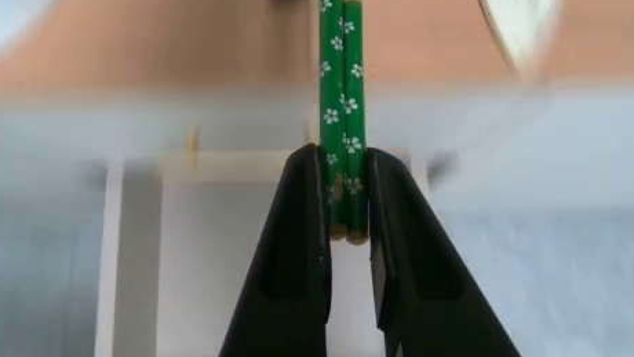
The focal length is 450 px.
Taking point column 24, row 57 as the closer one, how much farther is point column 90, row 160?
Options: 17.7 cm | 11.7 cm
17.7 cm

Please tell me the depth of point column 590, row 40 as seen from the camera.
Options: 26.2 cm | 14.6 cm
26.2 cm

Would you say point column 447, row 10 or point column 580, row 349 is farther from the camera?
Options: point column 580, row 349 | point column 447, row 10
point column 580, row 349

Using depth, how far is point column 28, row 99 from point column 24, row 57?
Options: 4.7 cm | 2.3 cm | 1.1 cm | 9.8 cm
2.3 cm

